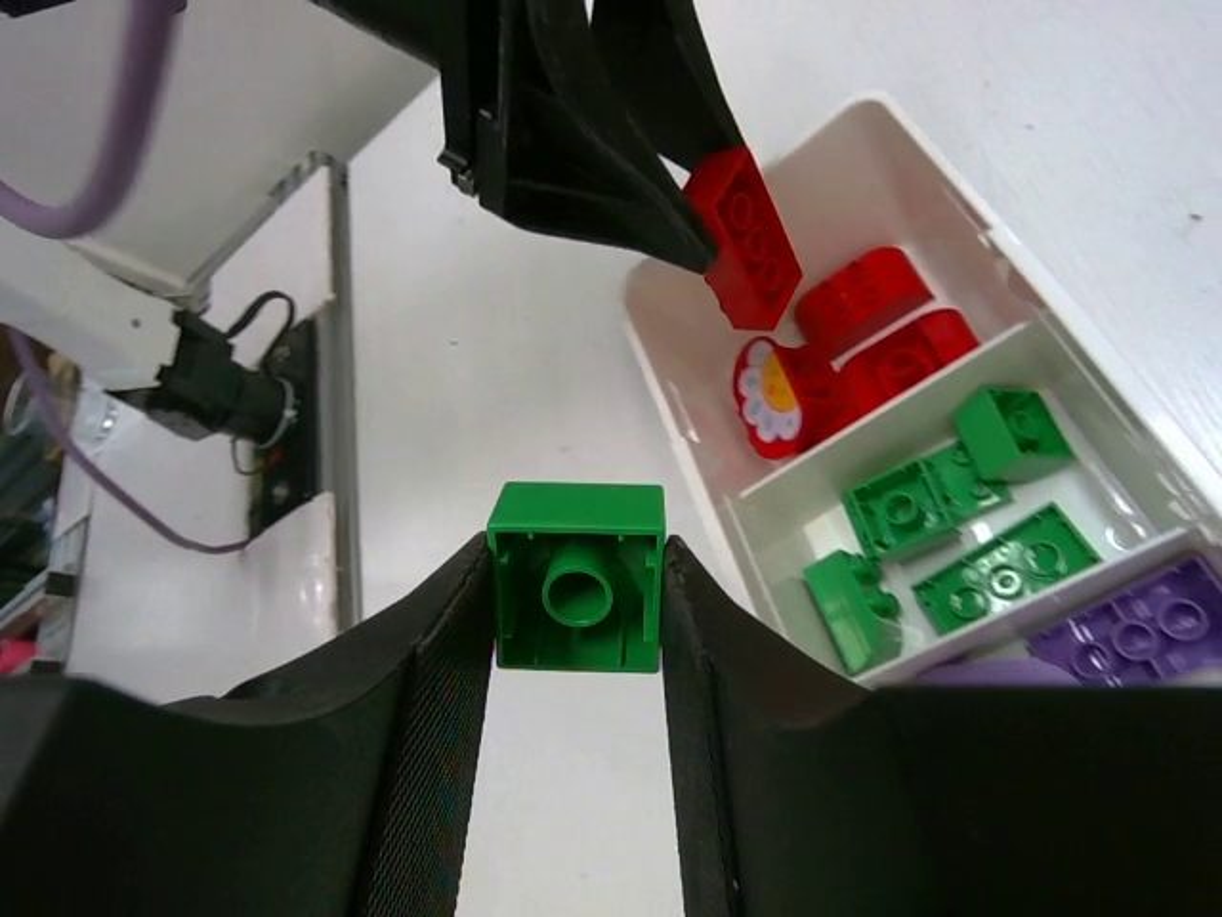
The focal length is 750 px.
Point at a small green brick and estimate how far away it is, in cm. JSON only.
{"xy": [902, 520], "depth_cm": 30.8}
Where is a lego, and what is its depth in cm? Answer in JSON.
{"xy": [575, 549], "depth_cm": 13.8}
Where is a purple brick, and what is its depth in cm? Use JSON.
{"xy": [1152, 631], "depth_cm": 24.5}
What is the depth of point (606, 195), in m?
0.258
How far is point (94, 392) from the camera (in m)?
0.984
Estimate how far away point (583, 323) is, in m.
0.496
